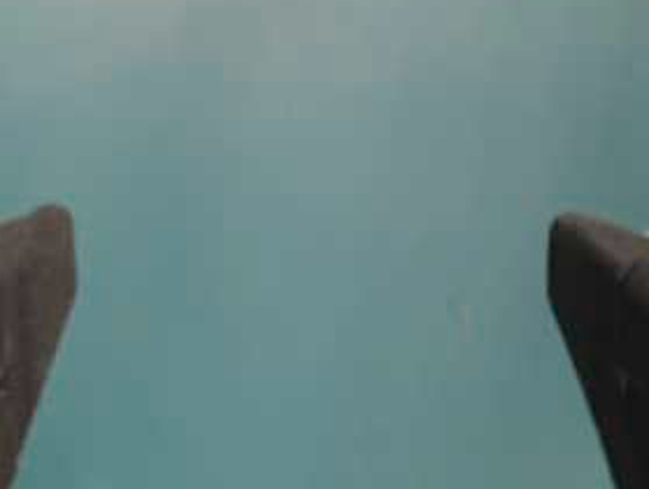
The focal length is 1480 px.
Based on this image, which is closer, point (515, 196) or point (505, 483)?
point (505, 483)

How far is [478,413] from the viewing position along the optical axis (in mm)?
285

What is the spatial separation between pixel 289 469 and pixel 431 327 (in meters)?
0.04

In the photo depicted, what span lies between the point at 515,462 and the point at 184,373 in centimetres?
6.5

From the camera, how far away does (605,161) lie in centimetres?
30.7

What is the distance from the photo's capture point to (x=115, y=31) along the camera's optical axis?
31.0 centimetres

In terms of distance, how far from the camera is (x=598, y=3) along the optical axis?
0.32m

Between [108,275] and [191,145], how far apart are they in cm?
3.3

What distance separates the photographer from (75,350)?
0.28m

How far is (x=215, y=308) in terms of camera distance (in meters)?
0.29

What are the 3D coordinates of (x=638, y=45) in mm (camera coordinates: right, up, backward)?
(67, 43, -318)

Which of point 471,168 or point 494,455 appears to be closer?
point 494,455

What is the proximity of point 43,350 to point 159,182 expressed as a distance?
0.14 metres

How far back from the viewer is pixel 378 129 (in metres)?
0.31

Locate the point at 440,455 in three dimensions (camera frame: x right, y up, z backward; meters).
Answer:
(0.022, -0.040, -0.281)

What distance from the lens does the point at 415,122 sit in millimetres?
307

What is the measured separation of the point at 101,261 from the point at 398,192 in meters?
0.06

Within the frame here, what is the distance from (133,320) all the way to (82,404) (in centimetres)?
1.9

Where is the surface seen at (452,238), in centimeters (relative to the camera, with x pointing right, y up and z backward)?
(2.6, 0.1, -29.8)

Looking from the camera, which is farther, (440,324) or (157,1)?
(157,1)

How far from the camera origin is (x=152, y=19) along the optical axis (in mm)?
312
